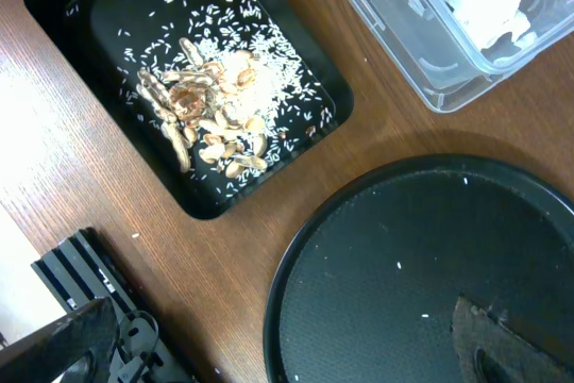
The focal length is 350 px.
What's the spacing between the jaw tips and the black rectangular tray located at [94, 28]? Give it in metres.
The gap from the gripper tips to the black rectangular tray located at [94, 28] is around 0.37 metres.
Is the gripper more to the left than the shallow black tray located at [449, 227] is? (yes/no)
yes
What is the forward (approach-axis) distance from the jaw tips to the shallow black tray located at [449, 227]? Give it in metres.
The remaining forward travel before the fingers are even with the shallow black tray located at [449, 227] is 0.24 metres.
